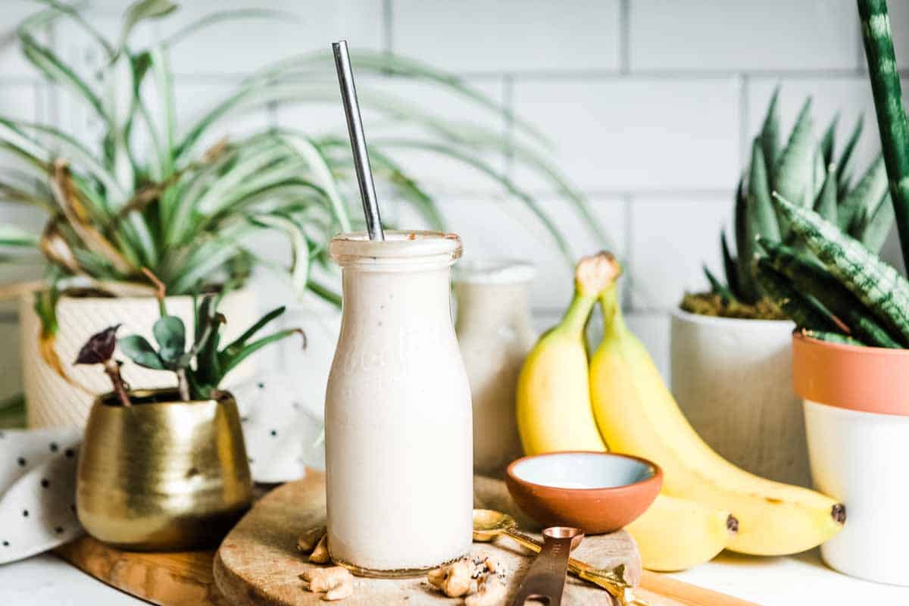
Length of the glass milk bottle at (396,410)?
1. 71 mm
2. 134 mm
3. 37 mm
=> 2
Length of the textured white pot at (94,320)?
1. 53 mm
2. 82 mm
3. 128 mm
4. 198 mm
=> 3
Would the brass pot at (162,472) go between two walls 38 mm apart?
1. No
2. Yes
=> 1
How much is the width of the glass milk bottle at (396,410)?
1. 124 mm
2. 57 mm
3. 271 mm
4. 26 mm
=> 2
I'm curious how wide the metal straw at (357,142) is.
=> 6 mm
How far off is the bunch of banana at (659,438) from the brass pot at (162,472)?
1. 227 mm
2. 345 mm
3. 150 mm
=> 1
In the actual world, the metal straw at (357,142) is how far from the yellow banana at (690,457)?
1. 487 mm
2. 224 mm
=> 2
